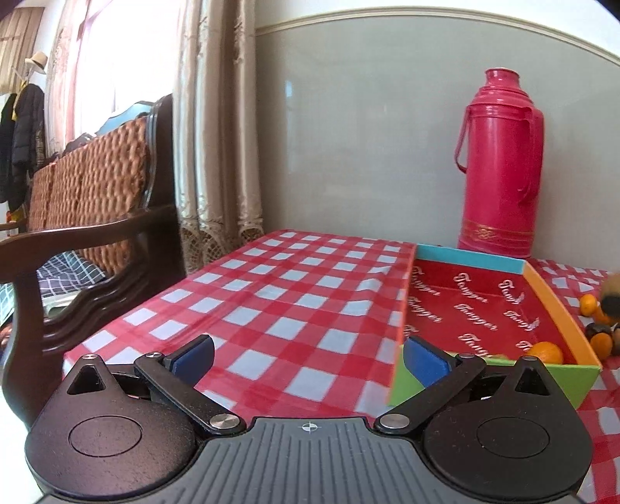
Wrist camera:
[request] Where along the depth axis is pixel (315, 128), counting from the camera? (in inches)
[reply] 24.1 in.
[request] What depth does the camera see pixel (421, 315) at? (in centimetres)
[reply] 30.7 cm.
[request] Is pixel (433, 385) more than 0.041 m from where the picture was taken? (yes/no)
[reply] Yes.
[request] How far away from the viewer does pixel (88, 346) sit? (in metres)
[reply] 0.235 m.
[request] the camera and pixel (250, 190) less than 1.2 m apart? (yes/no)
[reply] Yes.
